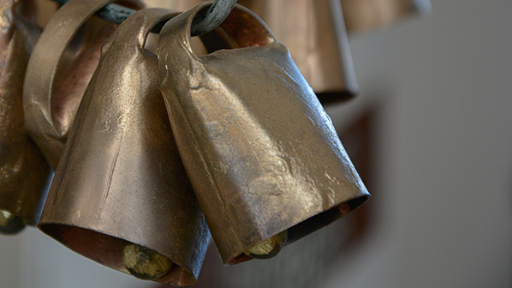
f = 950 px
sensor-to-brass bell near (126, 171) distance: 0.29 m.
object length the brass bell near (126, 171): 0.08 m.
